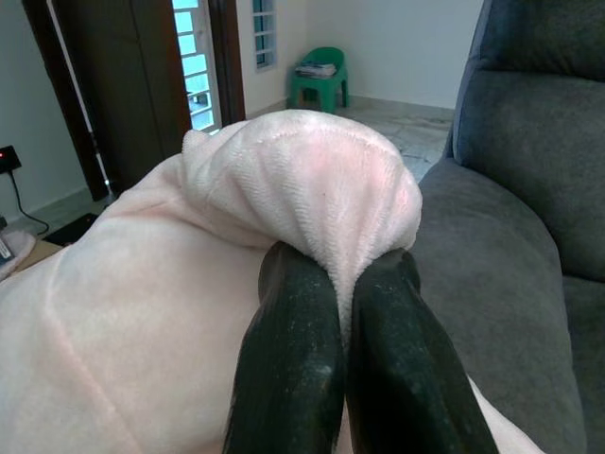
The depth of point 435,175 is 70.0 centimeters.
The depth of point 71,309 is 11.1 centimeters.
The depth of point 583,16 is 56.6 centimeters.
